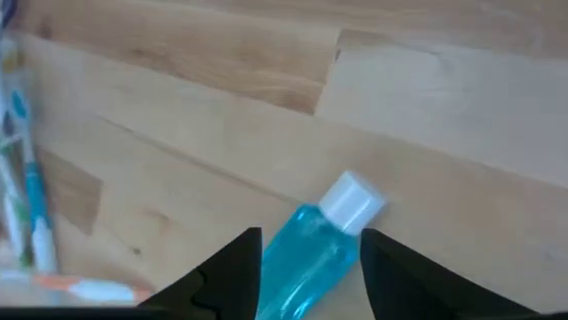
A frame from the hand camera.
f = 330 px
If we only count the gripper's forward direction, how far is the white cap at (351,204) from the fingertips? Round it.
About 3 centimetres.
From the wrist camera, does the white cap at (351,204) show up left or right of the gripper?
Pretty sure it's right.
